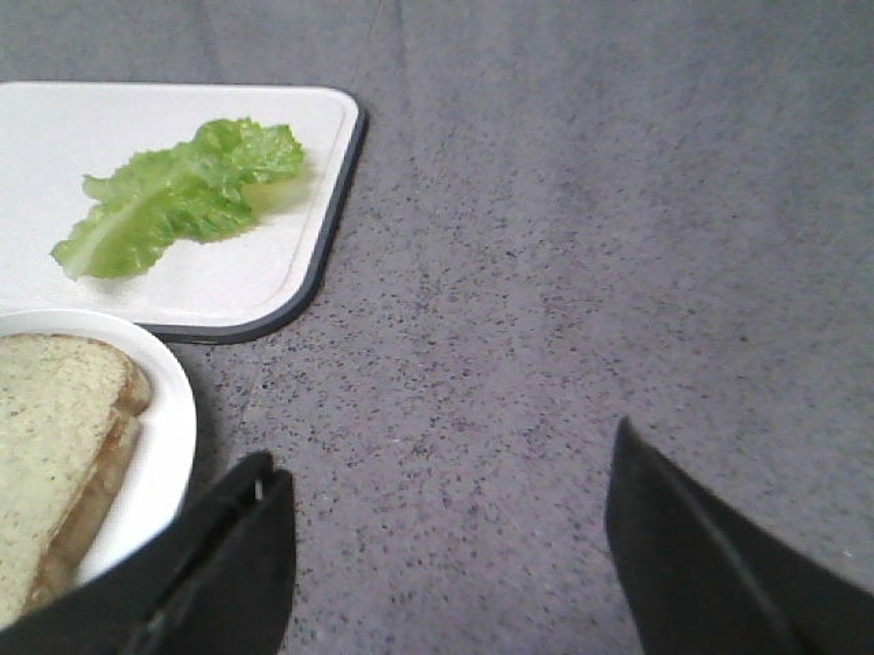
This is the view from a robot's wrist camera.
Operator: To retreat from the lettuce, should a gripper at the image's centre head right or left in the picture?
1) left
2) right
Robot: 2
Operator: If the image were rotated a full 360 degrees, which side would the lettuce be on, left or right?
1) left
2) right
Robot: 1
